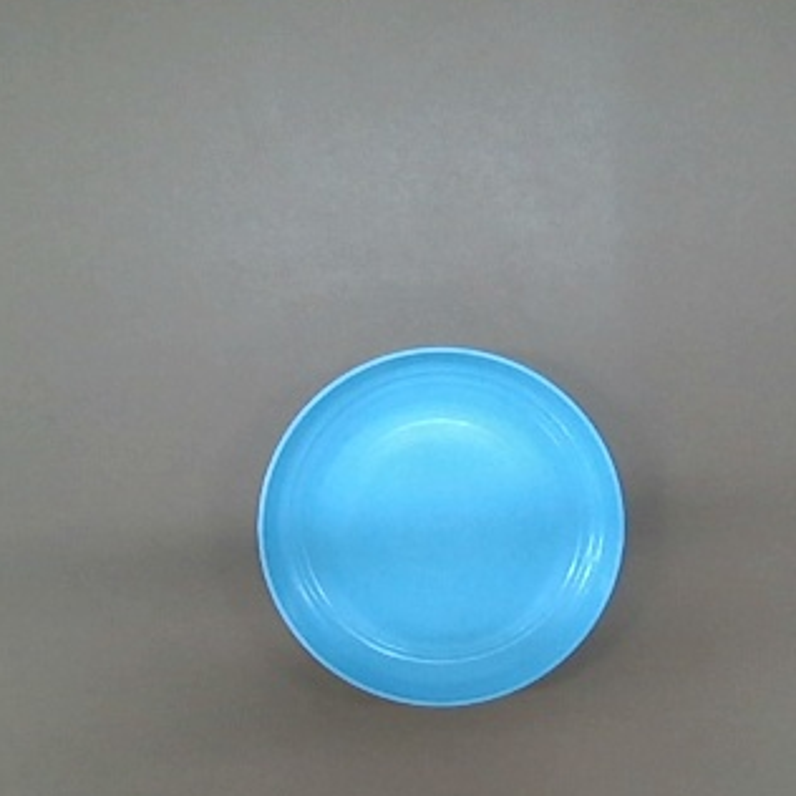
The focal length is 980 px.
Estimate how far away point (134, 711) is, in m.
0.565
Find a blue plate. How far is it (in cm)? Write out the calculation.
Location: (442, 500)
Endpoints: (260, 526), (623, 526)
Size in pixels = 623 - 260 = 363 px
Real size ≈ 19.6 cm
Depth = focal length · real size / size in pixels = 980 · 19.6 / 363 = 52.9 cm
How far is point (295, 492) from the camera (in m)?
0.532
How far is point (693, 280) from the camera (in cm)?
53.3
